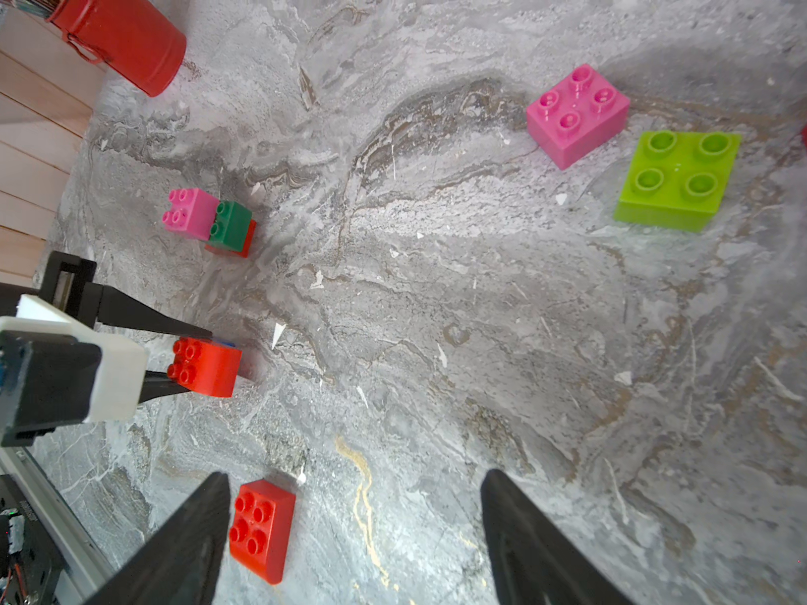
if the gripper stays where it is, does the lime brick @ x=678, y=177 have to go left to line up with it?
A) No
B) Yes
B
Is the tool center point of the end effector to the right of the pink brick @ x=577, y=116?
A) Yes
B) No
B
